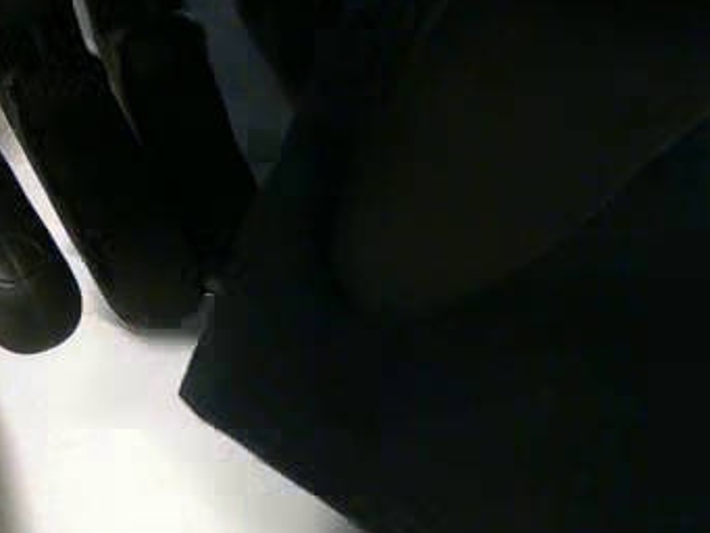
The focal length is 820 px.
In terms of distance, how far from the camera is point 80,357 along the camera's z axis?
0.393 m

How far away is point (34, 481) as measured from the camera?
35.4cm

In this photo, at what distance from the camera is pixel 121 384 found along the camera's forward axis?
356 millimetres

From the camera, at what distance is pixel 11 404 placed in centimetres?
41.1

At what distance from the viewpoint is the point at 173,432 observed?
314 millimetres

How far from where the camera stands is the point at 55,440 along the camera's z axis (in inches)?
14.28

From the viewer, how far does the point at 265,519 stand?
26.0cm
